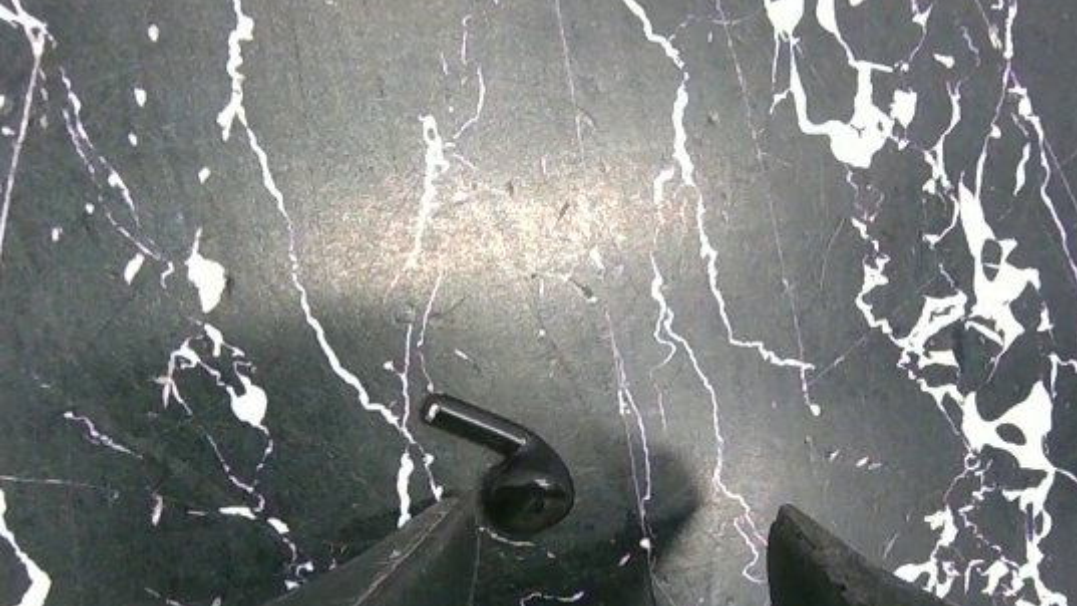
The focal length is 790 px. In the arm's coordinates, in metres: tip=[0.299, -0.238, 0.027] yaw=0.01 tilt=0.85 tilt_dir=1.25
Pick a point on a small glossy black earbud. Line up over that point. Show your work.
Small glossy black earbud: at (528, 490)
Where the gripper would land: (600, 505)
Error right in the picture ≈ -0.017 m
Error up in the picture ≈ 0.005 m
Picture right, in the arm's axes = (cos(yaw), sin(yaw)) = (cos(0.01), sin(0.01)) = (1.000, 0.010)
Picture up, in the arm's axes = (-sin(yaw), cos(yaw)) = (-0.010, 1.000)
Move = error right × picture right + error up × picture up = -0.017 × (1.000, 0.010) + 0.005 × (-0.010, 1.000) = (-0.017, 0.005) m
Goal = tip + move = (0.299, -0.238) + (-0.017, 0.005) = (0.282, -0.233) m
Distance to move = √((-0.017)² + 0.005²) = 0.018 m
Lined up before moving (within 0.02 m)? 0.018 < 0.02, so yes
